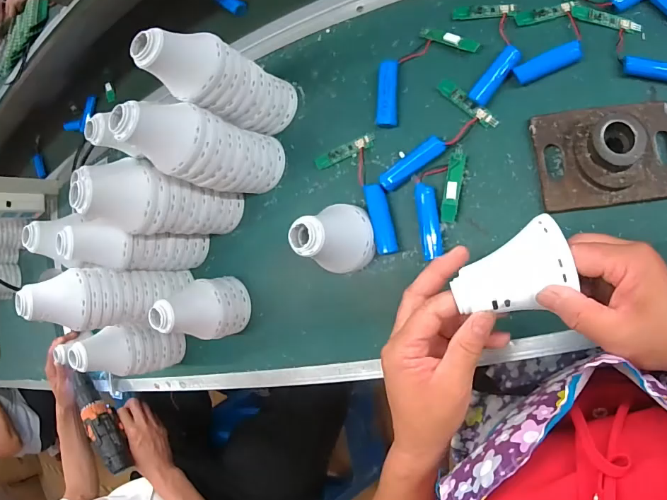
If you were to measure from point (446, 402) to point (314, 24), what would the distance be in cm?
41.2

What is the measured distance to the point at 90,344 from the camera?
424 mm

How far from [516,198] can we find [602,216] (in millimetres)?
79

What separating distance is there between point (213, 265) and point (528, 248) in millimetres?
376

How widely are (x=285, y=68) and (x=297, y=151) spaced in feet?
0.339

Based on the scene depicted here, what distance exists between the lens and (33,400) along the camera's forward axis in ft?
3.761

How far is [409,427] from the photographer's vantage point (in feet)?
0.847

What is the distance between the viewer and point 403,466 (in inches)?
10.52

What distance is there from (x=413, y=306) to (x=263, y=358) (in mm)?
251

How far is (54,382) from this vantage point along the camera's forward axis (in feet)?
1.995

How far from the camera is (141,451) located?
58.6 centimetres

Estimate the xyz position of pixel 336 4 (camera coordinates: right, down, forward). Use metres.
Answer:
(-0.006, -0.274, 0.431)

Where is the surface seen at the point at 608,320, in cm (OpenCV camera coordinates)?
(14.7, 3.7, 19.9)

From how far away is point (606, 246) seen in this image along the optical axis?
0.685 feet

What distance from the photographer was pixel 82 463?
0.682 meters

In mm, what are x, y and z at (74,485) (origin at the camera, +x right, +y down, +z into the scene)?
(-547, 450, 669)

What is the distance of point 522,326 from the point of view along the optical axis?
32.7 centimetres
